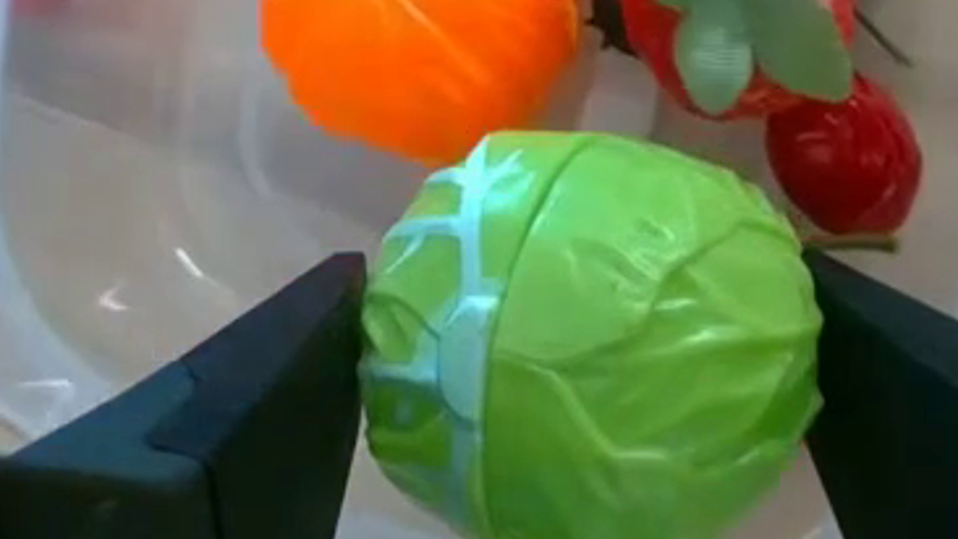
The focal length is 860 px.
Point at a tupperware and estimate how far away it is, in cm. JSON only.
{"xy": [124, 189], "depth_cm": 19.7}
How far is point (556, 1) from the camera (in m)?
0.136
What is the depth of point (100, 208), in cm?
20.0
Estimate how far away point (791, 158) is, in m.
0.127
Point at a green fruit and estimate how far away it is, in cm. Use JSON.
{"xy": [595, 312], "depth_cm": 8.0}
